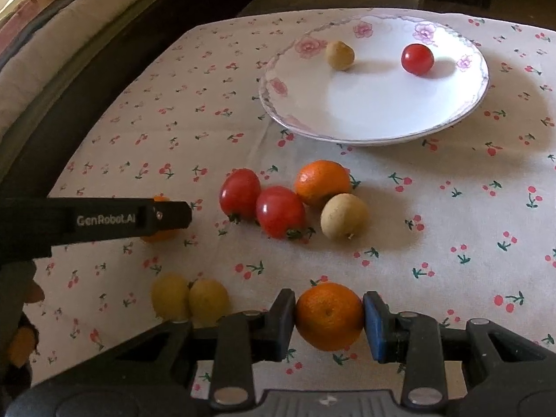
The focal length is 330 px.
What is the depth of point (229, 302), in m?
0.194
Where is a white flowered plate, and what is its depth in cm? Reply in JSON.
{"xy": [374, 102], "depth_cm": 25.7}
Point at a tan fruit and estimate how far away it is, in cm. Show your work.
Pixel: (345, 214)
Edges: (320, 216), (368, 216)
Span in pixels = 368 - 320 = 48 px
Actual span ~ 2.8 cm
Depth = focal length * actual span / span in pixels = 330 * 2.8 / 48 = 19.2 cm
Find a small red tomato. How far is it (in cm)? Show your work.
Pixel: (239, 194)
Edges: (233, 221), (245, 168)
Span in pixels = sqrt((245 - 233)**2 + (221 - 168)**2) = 54 px
Actual span ~ 3.7 cm
Depth = focal length * actual span / span in pixels = 330 * 3.7 / 54 = 22.6 cm
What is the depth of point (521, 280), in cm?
17.1
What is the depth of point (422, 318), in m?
0.093
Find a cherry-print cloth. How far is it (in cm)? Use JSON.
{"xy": [522, 216], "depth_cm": 19.0}
